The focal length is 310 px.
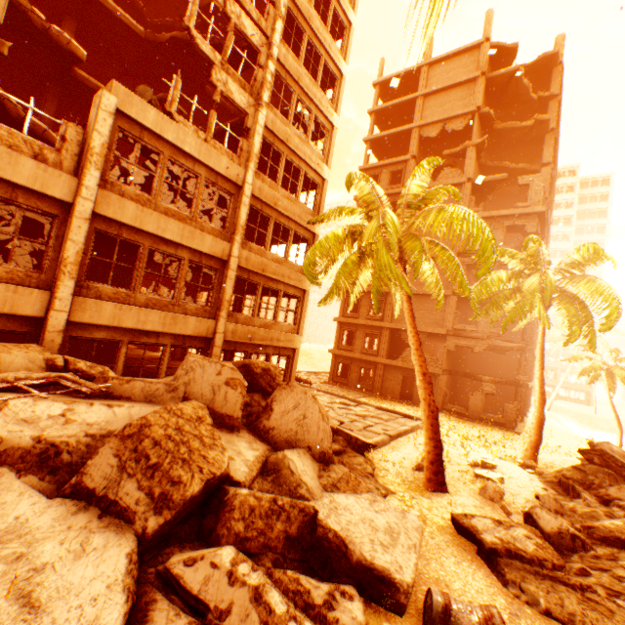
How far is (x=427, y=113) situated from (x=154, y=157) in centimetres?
2671

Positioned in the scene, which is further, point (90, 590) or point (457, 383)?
point (457, 383)

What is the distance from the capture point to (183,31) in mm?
16375

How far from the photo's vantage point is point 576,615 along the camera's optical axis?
4.42 meters

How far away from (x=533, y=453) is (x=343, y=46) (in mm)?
22291

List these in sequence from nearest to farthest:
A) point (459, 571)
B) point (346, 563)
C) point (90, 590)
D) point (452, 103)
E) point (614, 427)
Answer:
point (90, 590), point (346, 563), point (459, 571), point (452, 103), point (614, 427)

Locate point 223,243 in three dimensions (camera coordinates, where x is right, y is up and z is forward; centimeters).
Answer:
(-338, 260, 1180)

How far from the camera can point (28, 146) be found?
7.43 m

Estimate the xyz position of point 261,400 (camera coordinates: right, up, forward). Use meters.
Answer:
(-1.48, -2.55, 9.02)

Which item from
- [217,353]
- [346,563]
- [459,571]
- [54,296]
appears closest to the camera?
[346,563]

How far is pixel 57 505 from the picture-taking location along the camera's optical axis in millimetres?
3773

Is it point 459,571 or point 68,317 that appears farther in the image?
point 68,317

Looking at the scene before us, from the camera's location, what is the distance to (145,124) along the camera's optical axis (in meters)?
9.29

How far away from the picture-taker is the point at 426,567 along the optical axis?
510cm

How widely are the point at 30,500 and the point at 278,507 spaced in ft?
10.1

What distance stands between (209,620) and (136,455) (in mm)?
1946

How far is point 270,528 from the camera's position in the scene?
14.5ft

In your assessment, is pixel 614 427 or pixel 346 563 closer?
pixel 346 563

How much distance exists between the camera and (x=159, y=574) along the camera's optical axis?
352 centimetres

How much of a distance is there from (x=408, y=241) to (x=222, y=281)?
7124 mm

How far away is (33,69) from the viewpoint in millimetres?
12539

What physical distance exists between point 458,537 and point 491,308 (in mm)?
13174

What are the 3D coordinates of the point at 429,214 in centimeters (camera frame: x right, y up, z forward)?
(398, 335, 1066)
